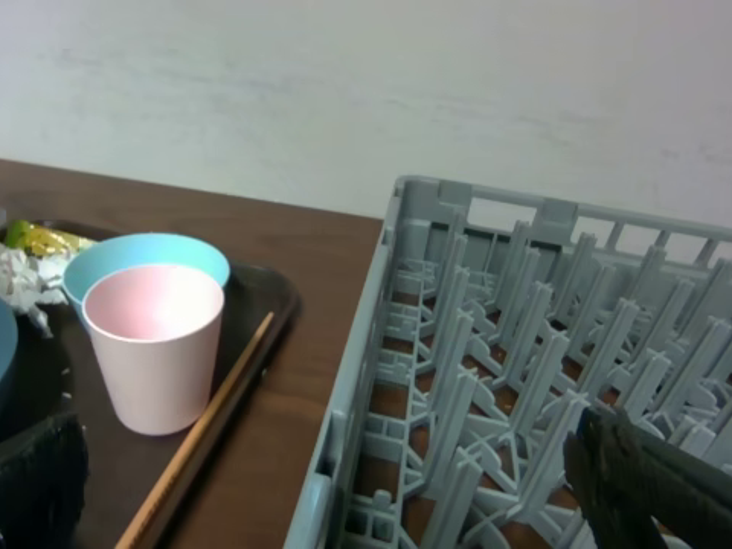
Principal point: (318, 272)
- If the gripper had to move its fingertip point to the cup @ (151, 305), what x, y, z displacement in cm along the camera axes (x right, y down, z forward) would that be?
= (-10.3, -1.4, 21.0)
